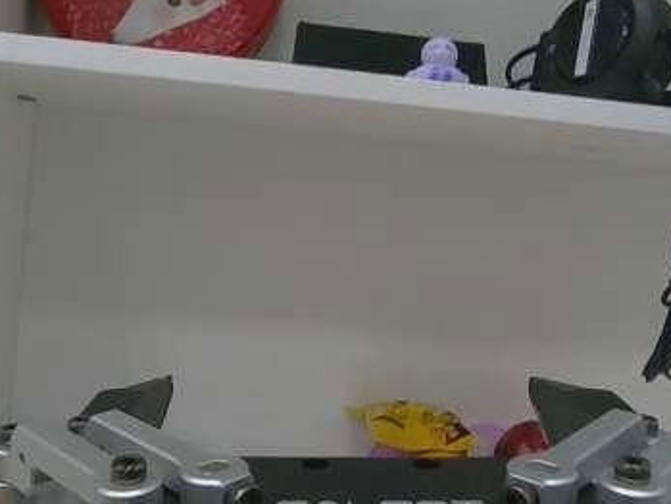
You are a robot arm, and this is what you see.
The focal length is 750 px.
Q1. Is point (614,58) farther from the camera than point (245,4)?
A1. No.

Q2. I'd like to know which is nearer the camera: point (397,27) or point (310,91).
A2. point (310,91)

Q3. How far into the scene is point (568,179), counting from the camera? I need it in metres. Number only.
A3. 0.756

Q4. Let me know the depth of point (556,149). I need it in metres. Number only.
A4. 0.660

